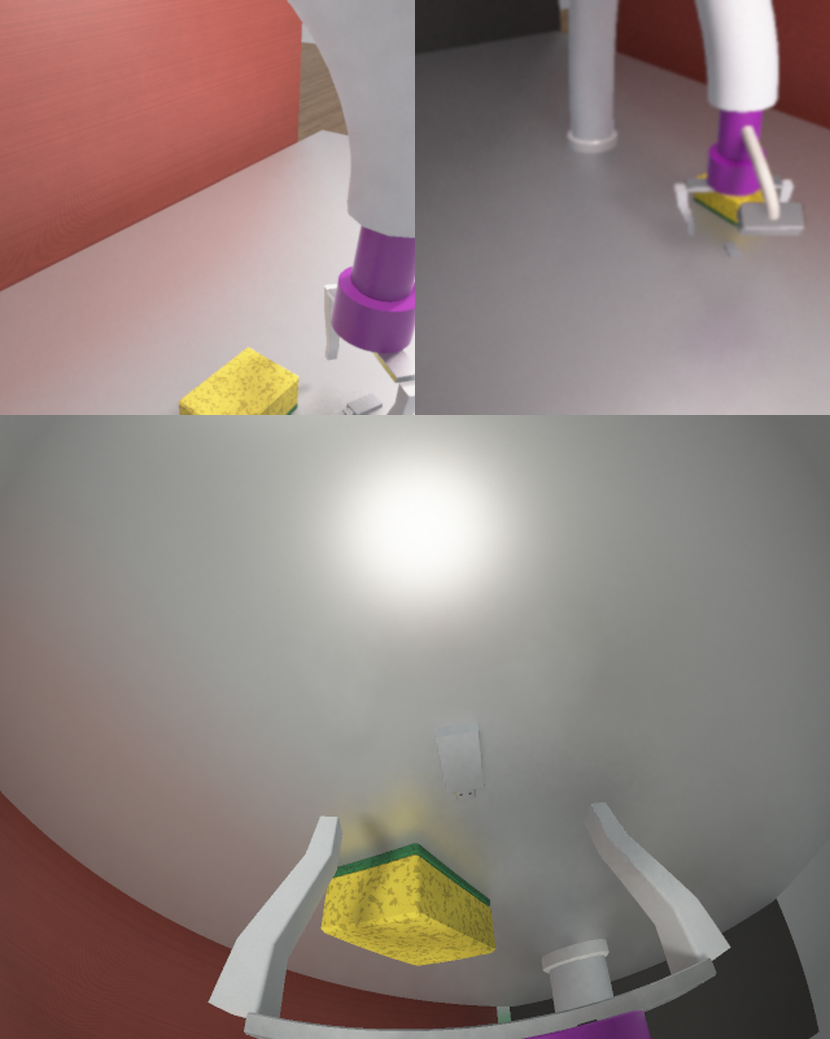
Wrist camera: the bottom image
**Say whether the sponge located at (x=409, y=907) is located less than 20cm from the camera that shot this. Reply YES or NO.**
YES.

**What's the distance to the point at (x=226, y=472) from the camera position?**
6.5cm.

**How far does the camera sit from the point at (x=219, y=661)?**
10.2cm.

**Estimate depth: the point at (x=189, y=1023).**
28.4cm.

**Could you estimate how much farther the point at (x=417, y=1012) is from the camera than the point at (x=522, y=846)?**
48.9cm.

